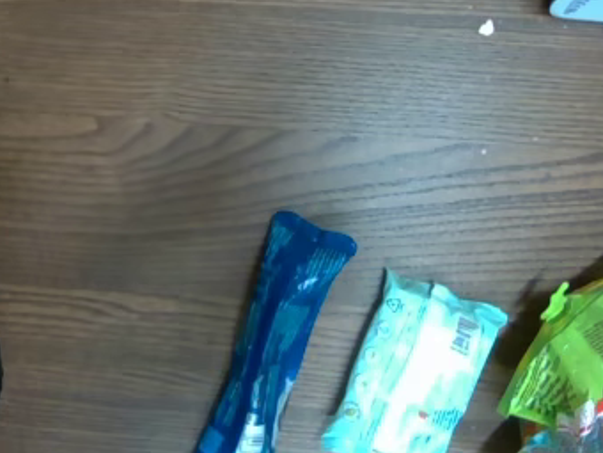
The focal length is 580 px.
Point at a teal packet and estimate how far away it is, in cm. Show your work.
Pixel: (431, 333)
Endpoints: (358, 357), (468, 400)
Apparent size = √((468 − 358)² + (400 − 357)²) = 118 px
Physical size ≈ 7.6 cm
Distance = focal length × physical size ÷ apparent size = 580 × 7.6 ÷ 118 = 37.4 cm
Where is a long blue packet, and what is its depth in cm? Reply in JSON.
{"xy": [311, 253], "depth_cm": 37.7}
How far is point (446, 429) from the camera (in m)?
0.368
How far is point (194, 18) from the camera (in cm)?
42.3
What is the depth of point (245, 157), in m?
0.415
